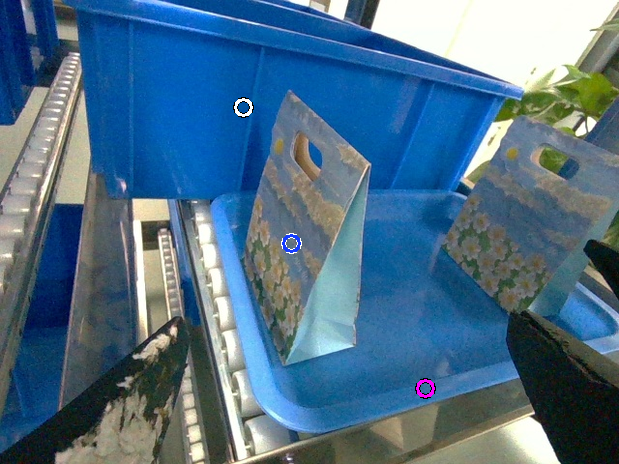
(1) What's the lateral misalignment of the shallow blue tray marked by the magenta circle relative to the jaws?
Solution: right: 5.8 cm
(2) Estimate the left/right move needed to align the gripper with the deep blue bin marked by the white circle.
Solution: left: 7.6 cm
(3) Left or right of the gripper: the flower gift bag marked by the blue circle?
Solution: left
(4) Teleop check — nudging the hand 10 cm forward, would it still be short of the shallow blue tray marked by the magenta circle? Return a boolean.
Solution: false
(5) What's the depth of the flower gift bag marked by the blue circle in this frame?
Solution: approximately 26.5 cm
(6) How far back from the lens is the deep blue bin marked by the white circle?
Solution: approximately 35.5 cm
